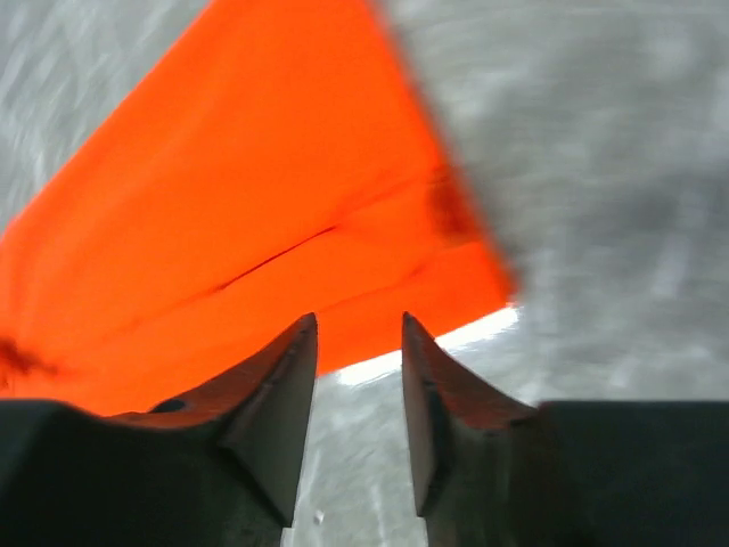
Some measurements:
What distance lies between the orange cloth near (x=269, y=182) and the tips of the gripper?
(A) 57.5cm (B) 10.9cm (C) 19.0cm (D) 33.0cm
(B)
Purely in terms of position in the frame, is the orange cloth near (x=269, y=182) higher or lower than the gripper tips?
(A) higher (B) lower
(A)
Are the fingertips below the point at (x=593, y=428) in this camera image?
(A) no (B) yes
(A)
